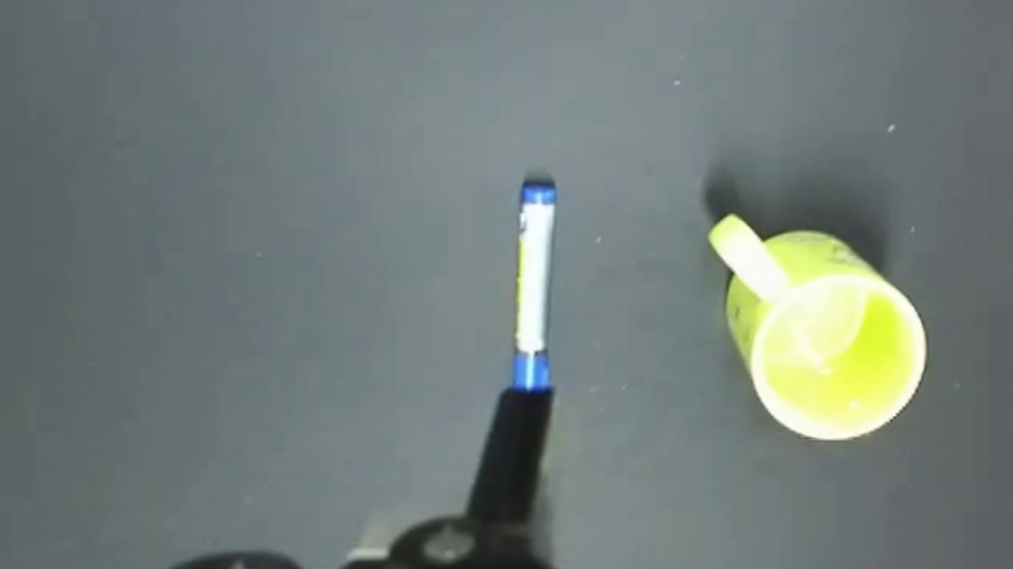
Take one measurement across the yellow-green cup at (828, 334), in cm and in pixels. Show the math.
Real span ≈ 11.3 cm
Opposite edges: (787, 233), (869, 431)
Span in the image = √((869 - 787)² + (431 - 233)²) = 214 px
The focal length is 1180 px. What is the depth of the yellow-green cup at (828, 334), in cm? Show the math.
Distance from the camera = focal length · real span / span in the image = 1180 · 11.3 / 214 = 62.3 cm
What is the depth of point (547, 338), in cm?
66.2
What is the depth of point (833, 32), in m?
0.629
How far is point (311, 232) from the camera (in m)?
0.632
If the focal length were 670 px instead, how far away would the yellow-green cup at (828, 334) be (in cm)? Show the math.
Distance from the camera = focal length · real span / span in the image = 670 · 11.3 / 214 = 35.4 cm
